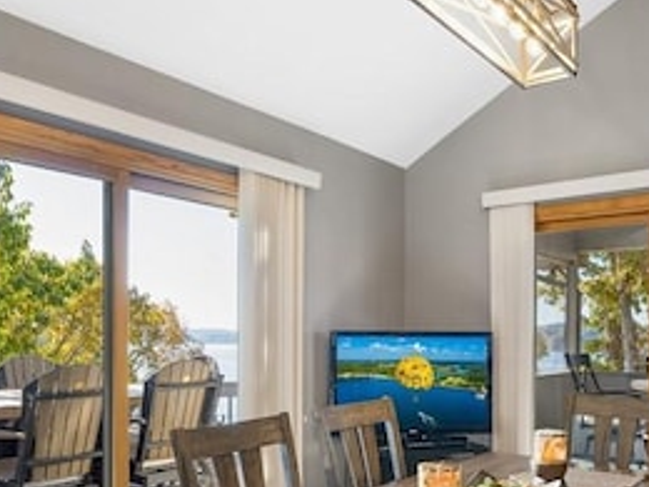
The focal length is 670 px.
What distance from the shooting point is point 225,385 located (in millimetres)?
3549

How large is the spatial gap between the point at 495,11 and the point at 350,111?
87.9 inches

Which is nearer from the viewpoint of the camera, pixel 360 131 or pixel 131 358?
pixel 131 358

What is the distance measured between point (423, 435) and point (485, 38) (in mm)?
2444

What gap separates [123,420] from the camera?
9.99 feet

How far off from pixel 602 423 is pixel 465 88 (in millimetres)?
2356

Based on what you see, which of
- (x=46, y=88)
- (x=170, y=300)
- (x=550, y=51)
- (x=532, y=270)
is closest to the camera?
(x=550, y=51)

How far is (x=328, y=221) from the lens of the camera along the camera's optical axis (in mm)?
4109

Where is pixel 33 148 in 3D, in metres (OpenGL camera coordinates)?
(-1.13, 0.36, -2.88)

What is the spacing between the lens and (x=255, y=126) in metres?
3.71

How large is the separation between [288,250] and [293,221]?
18cm

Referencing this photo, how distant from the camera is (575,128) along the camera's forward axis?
3.90 metres

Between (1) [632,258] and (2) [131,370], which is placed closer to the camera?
(2) [131,370]

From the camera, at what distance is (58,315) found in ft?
9.67

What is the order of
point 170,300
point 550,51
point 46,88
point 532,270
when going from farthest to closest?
point 532,270, point 170,300, point 46,88, point 550,51

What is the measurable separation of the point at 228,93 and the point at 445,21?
6.14 ft

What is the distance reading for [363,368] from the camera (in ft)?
12.6

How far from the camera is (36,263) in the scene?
2.92m

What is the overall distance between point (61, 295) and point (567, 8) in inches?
89.4

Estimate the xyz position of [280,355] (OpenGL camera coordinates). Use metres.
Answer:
(-0.22, -0.63, -3.64)

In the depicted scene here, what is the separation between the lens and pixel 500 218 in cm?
411

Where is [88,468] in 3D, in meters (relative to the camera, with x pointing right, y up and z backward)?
(-1.02, -1.00, -2.98)

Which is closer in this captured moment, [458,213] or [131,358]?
[131,358]
